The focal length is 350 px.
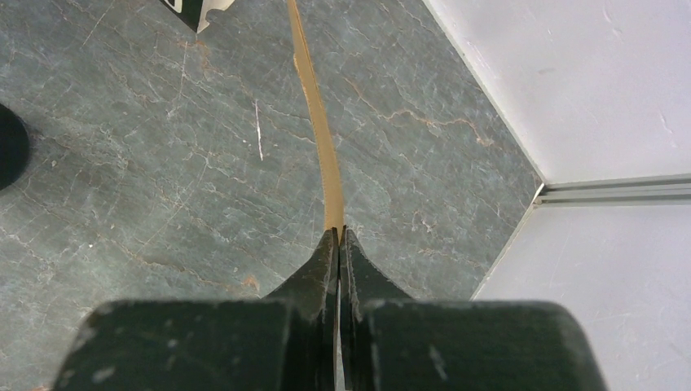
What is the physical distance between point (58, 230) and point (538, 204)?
647 millimetres

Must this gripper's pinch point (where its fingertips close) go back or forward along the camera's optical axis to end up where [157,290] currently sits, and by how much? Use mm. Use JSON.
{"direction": "forward", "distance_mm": 194}

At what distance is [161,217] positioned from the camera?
34.8 centimetres

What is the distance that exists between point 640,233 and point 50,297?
669mm

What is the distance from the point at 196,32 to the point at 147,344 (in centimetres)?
41.0

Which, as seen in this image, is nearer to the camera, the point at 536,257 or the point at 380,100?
the point at 380,100

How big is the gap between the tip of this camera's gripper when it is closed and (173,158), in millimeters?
273

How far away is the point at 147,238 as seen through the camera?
0.342 metres

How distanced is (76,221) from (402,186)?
14.10 inches

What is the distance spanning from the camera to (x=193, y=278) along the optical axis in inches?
14.09

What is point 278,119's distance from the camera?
40.3 centimetres

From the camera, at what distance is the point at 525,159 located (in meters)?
0.578

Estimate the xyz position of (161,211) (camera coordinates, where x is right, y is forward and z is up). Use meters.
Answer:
(-0.181, 0.348, -0.015)

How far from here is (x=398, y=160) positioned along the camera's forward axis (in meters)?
0.470

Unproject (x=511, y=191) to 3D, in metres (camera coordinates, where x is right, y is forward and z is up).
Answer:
(0.267, 0.560, 0.009)

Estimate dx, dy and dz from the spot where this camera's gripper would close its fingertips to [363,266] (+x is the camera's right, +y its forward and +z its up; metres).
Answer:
(0.007, -0.048, -0.003)

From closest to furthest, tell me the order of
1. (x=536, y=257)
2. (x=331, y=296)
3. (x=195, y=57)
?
(x=331, y=296) → (x=195, y=57) → (x=536, y=257)

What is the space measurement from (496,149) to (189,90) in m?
0.442

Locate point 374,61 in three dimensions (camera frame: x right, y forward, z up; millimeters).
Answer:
(40, 462, 178)

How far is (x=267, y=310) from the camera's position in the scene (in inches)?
1.34

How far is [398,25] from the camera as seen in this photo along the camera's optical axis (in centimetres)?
48.2

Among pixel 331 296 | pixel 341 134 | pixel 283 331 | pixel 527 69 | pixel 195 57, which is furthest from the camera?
pixel 527 69

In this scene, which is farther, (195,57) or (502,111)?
(502,111)

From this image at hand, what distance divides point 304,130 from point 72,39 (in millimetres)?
235

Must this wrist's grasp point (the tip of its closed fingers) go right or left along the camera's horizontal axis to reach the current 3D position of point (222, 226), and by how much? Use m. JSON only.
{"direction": "left", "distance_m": 0.127}

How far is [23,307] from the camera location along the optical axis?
0.300 m
